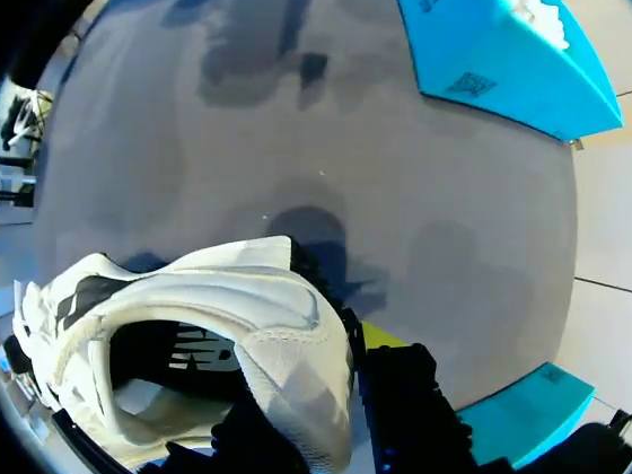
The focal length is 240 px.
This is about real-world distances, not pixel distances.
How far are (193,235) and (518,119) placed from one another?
1.296 ft

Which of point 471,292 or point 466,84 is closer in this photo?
point 466,84

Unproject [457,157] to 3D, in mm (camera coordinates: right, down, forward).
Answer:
(142, -82, 201)

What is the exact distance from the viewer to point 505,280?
0.703 feet

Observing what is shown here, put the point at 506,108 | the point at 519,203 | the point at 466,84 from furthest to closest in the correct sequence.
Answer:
the point at 519,203 → the point at 506,108 → the point at 466,84

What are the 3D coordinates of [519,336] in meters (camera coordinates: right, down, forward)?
(0.285, 0.147, 0.223)

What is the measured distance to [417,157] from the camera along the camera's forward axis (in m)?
0.200

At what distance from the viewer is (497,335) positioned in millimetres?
220

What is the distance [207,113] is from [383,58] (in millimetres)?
187

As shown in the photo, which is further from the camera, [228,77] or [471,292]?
[471,292]

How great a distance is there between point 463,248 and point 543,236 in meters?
0.159

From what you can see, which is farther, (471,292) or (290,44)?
(471,292)

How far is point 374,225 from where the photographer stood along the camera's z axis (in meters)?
0.204

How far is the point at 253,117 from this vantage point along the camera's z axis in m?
0.192

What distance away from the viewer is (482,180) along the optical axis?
8.03 inches

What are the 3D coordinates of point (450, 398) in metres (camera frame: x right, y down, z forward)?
(0.172, 0.219, 0.224)

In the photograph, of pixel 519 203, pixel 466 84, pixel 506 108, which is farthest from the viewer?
pixel 519 203

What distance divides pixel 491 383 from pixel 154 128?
538 mm

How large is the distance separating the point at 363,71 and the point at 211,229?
0.209m

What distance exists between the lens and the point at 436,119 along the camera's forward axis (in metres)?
0.198

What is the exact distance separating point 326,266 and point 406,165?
0.118 meters

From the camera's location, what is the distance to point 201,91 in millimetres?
187

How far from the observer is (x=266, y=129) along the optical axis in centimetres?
19.3
